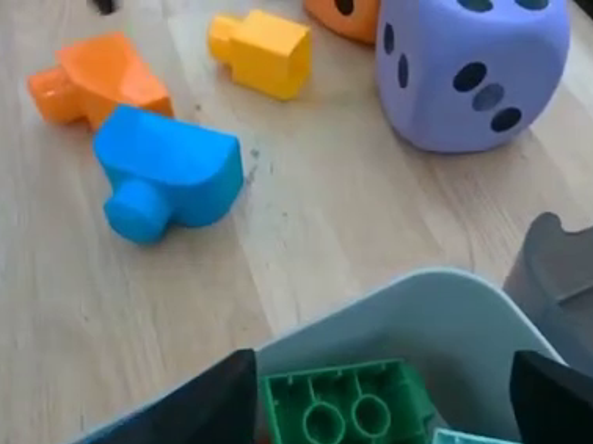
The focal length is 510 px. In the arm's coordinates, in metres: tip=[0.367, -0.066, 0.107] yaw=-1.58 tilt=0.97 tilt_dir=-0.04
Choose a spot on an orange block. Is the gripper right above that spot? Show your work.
Orange block: at (90, 79)
Going straight down, the gripper lands at: (369, 437)
Error right in the picture ≈ -0.134 m
Error up in the picture ≈ 0.182 m
Picture right, in the arm's axes = (cos(yaw), sin(yaw)) = (cos(-1.58), sin(-1.58)) = (-0.009, -1.000)
Picture up, in the arm's axes = (-sin(yaw), cos(yaw)) = (1.000, -0.009)
Move = error right × picture right + error up × picture up = -0.134 × (-0.009, -1.000) + 0.182 × (1.000, -0.009) = (0.183, 0.132) m
Goal = tip + move = (0.367, -0.066) + (0.183, 0.132) = (0.550, 0.066) m
Length of the move = √(0.183² + 0.132²) = 0.226 m
Lined up (within 0.02 m)? 0.226 ≥ 0.02, so no
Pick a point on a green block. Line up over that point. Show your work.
Green block: at (341, 422)
Going straight down, the gripper lands at: (369, 437)
Error right in the picture ≈ -0.008 m
Error up in the picture ≈ 0.003 m
Picture right, in the arm's axes = (cos(yaw), sin(yaw)) = (cos(-1.58), sin(-1.58)) = (-0.009, -1.000)
Picture up, in the arm's axes = (-sin(yaw), cos(yaw)) = (1.000, -0.009)
Move = error right × picture right + error up × picture up = -0.008 × (-0.009, -1.000) + 0.003 × (1.000, -0.009) = (0.003, 0.008) m
Goal = tip + move = (0.367, -0.066) + (0.003, 0.008) = (0.370, -0.058) m
Length of the move = √(0.003² + 0.008²) = 0.009 m
Lined up already (within 0.02 m)? 0.009 < 0.02, so yes
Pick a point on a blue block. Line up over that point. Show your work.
Blue block: at (167, 168)
Going straight down, the gripper lands at: (369, 437)
Error right in the picture ≈ -0.084 m
Error up in the picture ≈ 0.123 m
Picture right, in the arm's axes = (cos(yaw), sin(yaw)) = (cos(-1.58), sin(-1.58)) = (-0.009, -1.000)
Picture up, in the arm's axes = (-sin(yaw), cos(yaw)) = (1.000, -0.009)
Move = error right × picture right + error up × picture up = -0.084 × (-0.009, -1.000) + 0.123 × (1.000, -0.009) = (0.124, 0.083) m
Goal = tip + move = (0.367, -0.066) + (0.124, 0.083) = (0.491, 0.017) m
Length of the move = √(0.124² + 0.083²) = 0.149 m
Lined up already (within 0.02 m)? 0.149 ≥ 0.02, so no
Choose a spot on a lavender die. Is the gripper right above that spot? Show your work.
Lavender die: at (471, 68)
Going straight down, the gripper lands at: (369, 437)
Error right in the picture ≈ 0.051 m
Error up in the picture ≈ 0.171 m
Picture right, in the arm's axes = (cos(yaw), sin(yaw)) = (cos(-1.58), sin(-1.58)) = (-0.009, -1.000)
Picture up, in the arm's axes = (-sin(yaw), cos(yaw)) = (1.000, -0.009)
Move = error right × picture right + error up × picture up = 0.051 × (-0.009, -1.000) + 0.171 × (1.000, -0.009) = (0.171, -0.053) m
Goal = tip + move = (0.367, -0.066) + (0.171, -0.053) = (0.538, -0.119) m
Length of the move = √(0.171² + (-0.053)²) = 0.179 m
Lined up (within 0.02 m)? 0.179 ≥ 0.02, so no
